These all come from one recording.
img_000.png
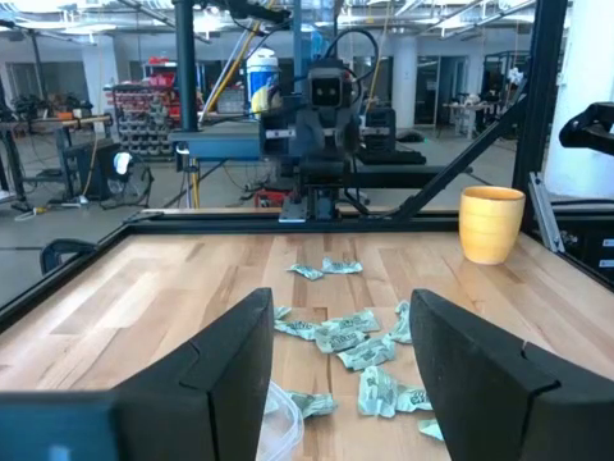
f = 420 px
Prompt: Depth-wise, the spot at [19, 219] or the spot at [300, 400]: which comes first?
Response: The spot at [300, 400].

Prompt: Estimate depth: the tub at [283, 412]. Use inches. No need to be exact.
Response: 11 inches.

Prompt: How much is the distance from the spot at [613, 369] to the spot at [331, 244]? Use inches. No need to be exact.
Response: 12 inches.

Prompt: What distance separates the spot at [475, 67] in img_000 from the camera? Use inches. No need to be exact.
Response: 118 inches.

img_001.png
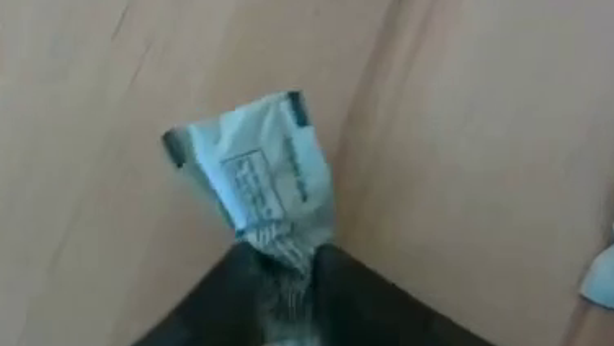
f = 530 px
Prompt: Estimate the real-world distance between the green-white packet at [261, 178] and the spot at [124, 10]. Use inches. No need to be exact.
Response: 2 inches.

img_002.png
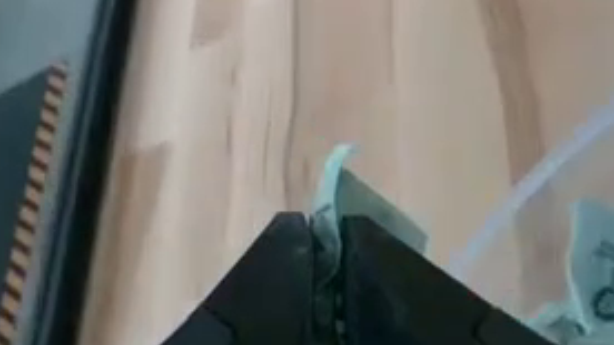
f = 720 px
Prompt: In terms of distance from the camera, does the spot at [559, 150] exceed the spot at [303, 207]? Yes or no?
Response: No.

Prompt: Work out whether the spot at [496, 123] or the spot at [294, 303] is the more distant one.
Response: The spot at [496, 123].

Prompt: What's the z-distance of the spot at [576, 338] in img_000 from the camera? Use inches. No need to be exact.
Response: 14 inches.

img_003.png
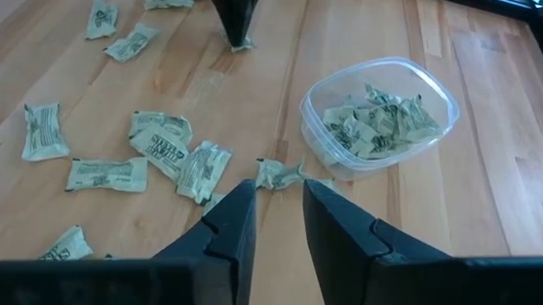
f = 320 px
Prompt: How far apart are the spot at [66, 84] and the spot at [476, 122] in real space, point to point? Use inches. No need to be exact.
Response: 17 inches.

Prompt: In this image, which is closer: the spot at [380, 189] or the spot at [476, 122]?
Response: The spot at [380, 189].

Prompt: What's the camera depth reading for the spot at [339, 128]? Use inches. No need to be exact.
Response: 12 inches.

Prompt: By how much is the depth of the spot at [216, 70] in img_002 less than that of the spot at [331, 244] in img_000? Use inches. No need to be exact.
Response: 6 inches.

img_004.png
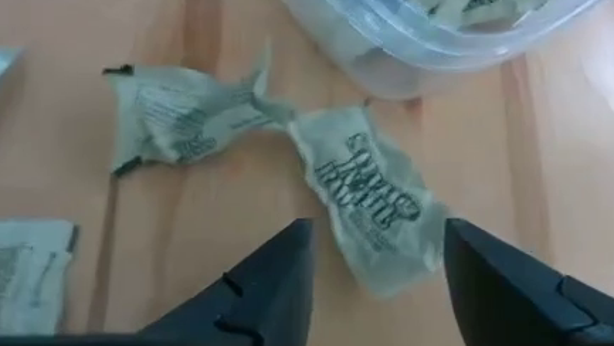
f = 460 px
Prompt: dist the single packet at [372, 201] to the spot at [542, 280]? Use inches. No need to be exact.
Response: 2 inches.

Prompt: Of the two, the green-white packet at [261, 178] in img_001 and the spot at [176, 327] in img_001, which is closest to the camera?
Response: The spot at [176, 327] in img_001.

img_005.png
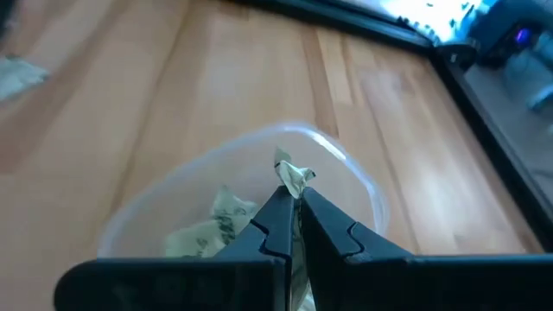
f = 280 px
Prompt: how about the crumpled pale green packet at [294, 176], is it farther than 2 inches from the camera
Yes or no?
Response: Yes.

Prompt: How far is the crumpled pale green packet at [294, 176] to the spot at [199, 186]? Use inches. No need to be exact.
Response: 4 inches.

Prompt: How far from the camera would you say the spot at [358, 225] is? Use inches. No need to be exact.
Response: 3 inches.

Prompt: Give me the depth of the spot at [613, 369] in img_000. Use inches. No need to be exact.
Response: 12 inches.

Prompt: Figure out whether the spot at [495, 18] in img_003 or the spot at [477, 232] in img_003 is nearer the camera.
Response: The spot at [477, 232] in img_003.

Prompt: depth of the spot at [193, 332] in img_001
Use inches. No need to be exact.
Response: 3 inches.

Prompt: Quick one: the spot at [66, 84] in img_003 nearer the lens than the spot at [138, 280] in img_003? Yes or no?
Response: No.

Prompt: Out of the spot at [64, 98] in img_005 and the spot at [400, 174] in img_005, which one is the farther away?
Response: The spot at [400, 174] in img_005.

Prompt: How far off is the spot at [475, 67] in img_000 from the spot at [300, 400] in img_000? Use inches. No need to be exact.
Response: 128 inches.

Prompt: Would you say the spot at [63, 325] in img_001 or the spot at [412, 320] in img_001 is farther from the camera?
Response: The spot at [63, 325] in img_001.

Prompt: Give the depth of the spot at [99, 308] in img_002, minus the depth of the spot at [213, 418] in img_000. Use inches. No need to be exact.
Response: 12 inches.

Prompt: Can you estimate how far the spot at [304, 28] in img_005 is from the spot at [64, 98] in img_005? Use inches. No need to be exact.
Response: 11 inches.

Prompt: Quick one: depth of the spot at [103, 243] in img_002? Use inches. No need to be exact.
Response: 15 inches.

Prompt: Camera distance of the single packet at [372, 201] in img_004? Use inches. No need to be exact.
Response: 5 inches.

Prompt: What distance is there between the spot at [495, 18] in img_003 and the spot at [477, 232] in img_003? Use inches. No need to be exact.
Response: 15 inches.

